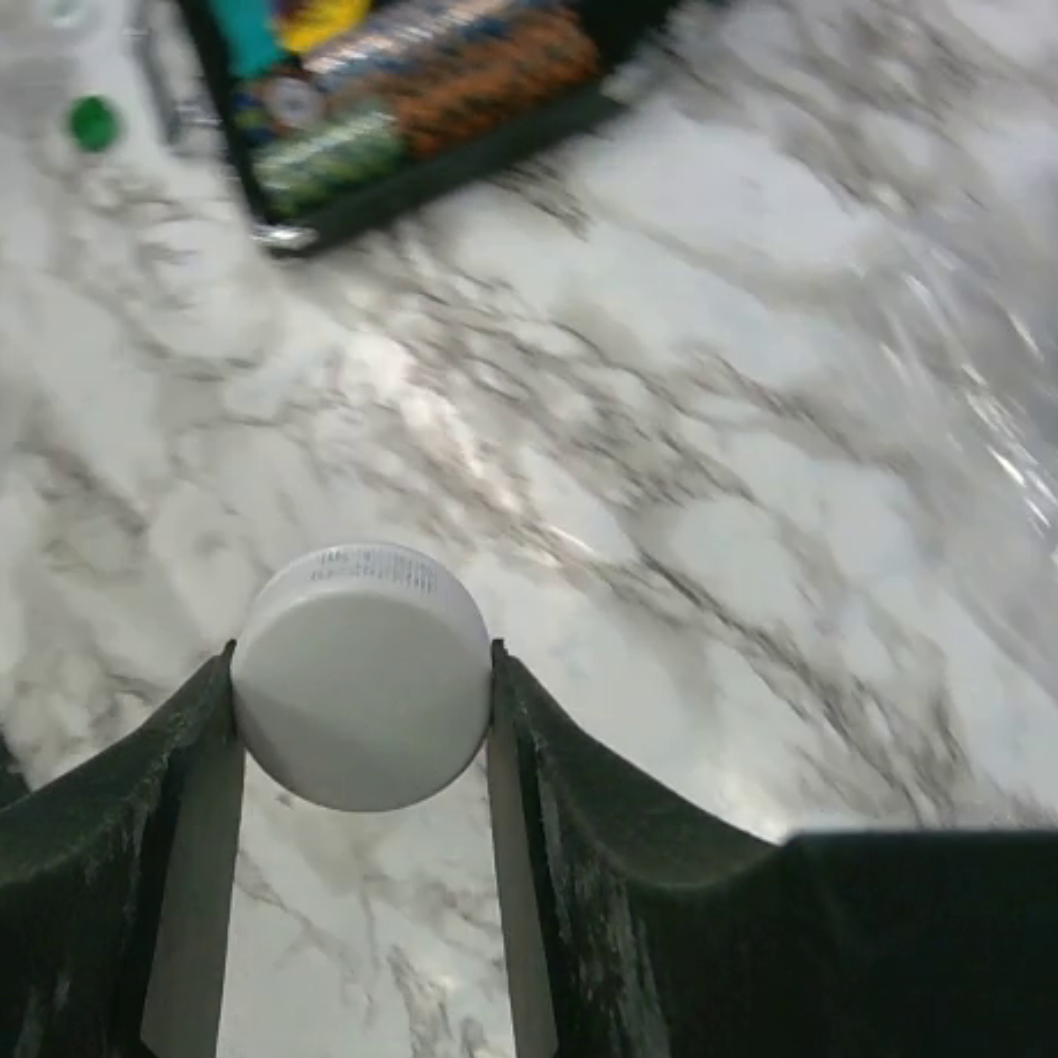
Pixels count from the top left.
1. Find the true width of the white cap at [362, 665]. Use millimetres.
38
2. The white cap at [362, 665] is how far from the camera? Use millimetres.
132
